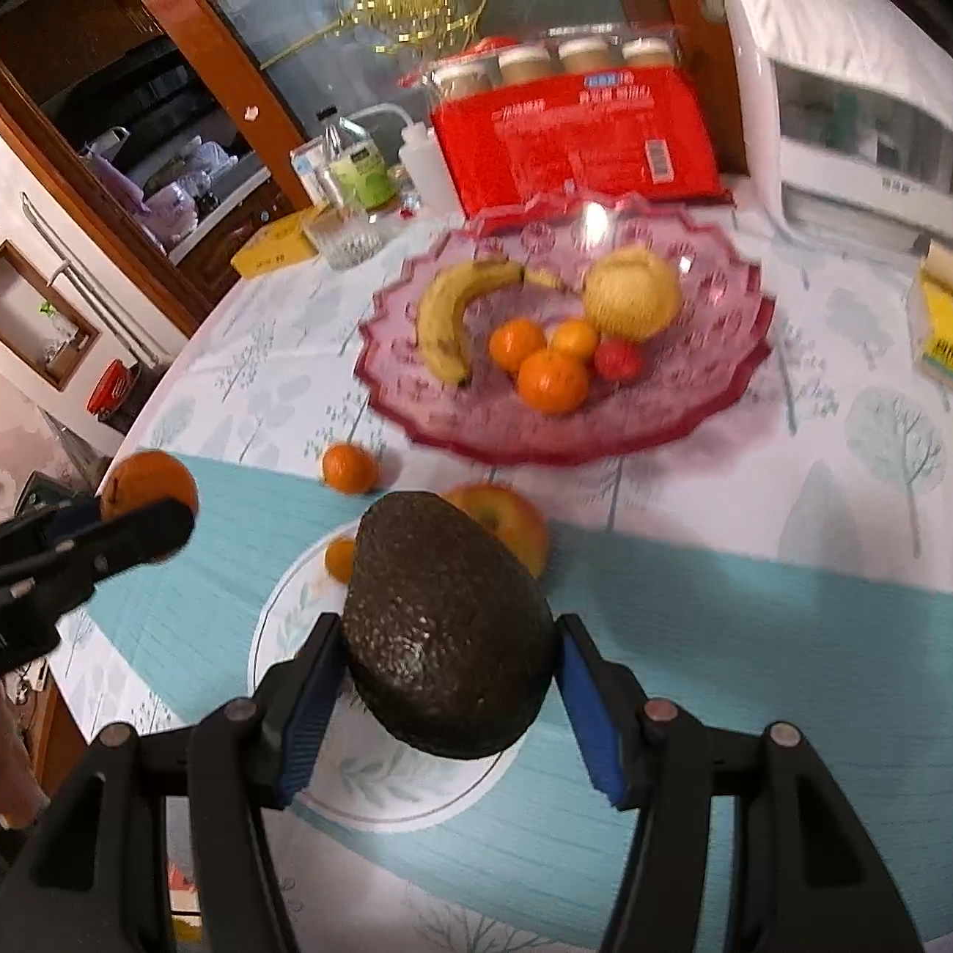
Could you estimate how far the dark avocado located at (448, 624) is from the camera?
[1] 3.8 in [2] 1.8 in
1

Tell me the width of the loose tangerine located at (350, 465) in the real world.
[1] 0.9 in [2] 1.6 in [3] 0.5 in
2

how far away is the loose tangerine located at (350, 465) from the dark avocado located at (448, 624)
[1] 5.7 in [2] 8.5 in [3] 12.7 in [4] 19.1 in
2

Guess how far the apple located at (506, 517) is from the lens.
[1] 8.5 in [2] 45.7 in [3] 26.1 in [4] 14.9 in
1

i need the depth for the plate located at (367, 800)
[1] 3.9 in [2] 8.6 in
2

